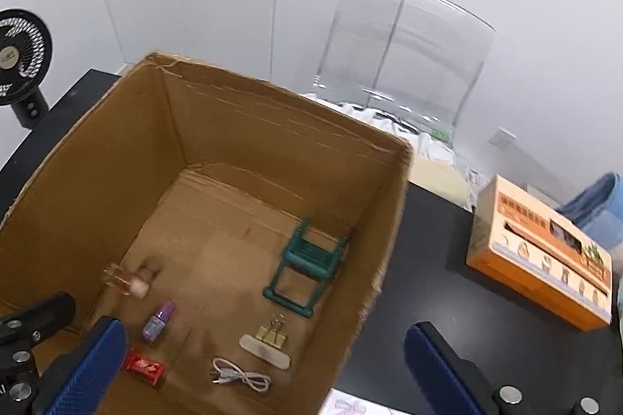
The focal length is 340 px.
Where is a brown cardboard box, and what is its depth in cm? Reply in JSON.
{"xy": [197, 165], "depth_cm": 47.6}
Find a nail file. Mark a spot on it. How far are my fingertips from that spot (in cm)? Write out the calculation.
Where the fingertips would meet: at (266, 318), depth ≈ 12.9 cm
Nail file: at (254, 346), depth ≈ 37.6 cm
Ahead = object depth - fingertip depth = 37.6 - 12.9 = 24.7 cm
Right of the fingertips ≈ -1.2 cm
Down from the fingertips ≈ 10.5 cm
Total distance = √(ahead² + right² + down²) = √(24.7² + (-1.2)² + 10.5²) = 26.9 cm
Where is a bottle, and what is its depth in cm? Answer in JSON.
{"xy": [157, 322], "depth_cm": 37.7}
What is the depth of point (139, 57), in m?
1.52
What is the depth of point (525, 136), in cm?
98.1
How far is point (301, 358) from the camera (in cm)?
37.3
